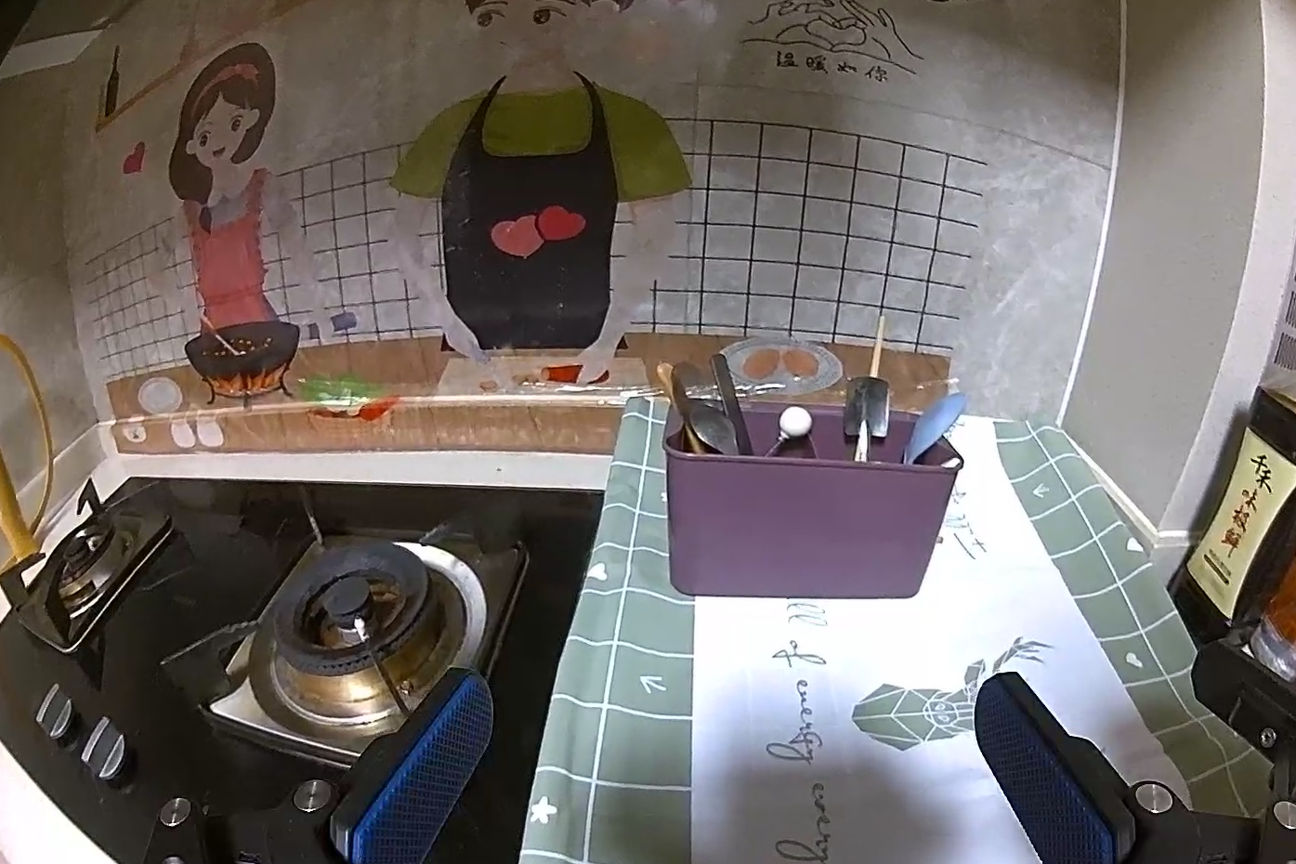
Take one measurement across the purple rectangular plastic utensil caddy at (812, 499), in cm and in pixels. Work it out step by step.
Actual span ≈ 17.8 cm
Edges: (667, 497), (946, 502)
Span in the image = √((946 − 667)² + (502 − 497)²) = 279 px
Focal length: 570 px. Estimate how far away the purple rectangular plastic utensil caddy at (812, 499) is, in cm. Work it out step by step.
Depth = focal length × actual span ÷ span in the image = 570 × 17.8 ÷ 279 = 36.4 cm
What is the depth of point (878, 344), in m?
0.489
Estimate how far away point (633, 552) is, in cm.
41.1
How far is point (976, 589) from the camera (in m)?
0.405
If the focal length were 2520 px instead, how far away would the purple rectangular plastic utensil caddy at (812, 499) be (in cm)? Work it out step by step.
Depth = focal length × actual span ÷ span in the image = 2520 × 17.8 ÷ 279 = 160.8 cm
